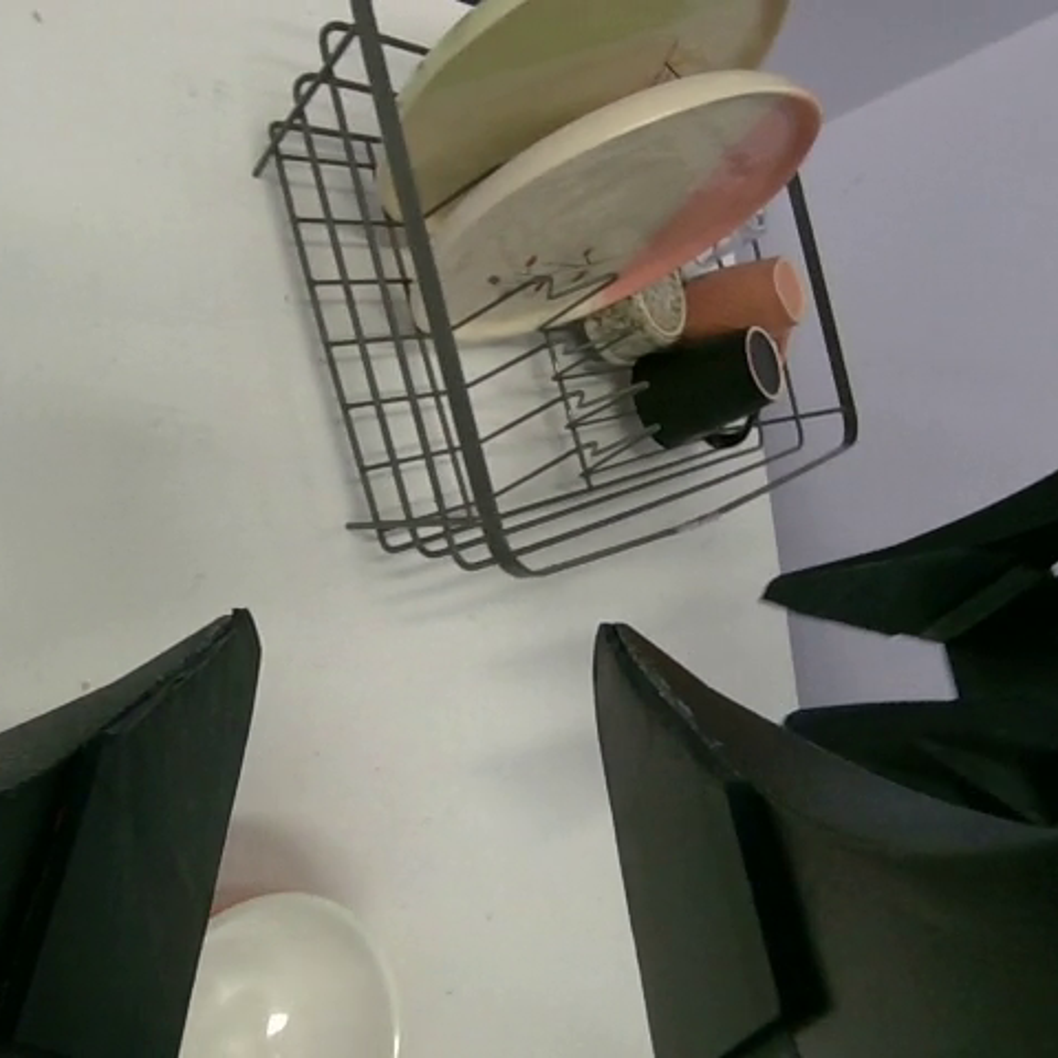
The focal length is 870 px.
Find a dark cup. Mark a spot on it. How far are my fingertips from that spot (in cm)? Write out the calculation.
Where the fingertips would meet: at (423, 637), depth ≈ 14.9 cm
Dark cup: at (708, 384), depth ≈ 54.6 cm
Ahead = object depth − fingertip depth = 54.6 − 14.9 = 39.7 cm
Right of the fingertips ≈ 16.5 cm
Down from the fingertips ≈ -11.3 cm
Straight-line distance = √(ahead² + right² + down²) = √(39.7² + 16.5² + (-11.3)²) = 44.5 cm
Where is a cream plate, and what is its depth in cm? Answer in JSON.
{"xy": [521, 67], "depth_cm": 36.4}
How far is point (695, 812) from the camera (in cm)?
9.0
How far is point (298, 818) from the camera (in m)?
0.38
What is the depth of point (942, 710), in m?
0.25
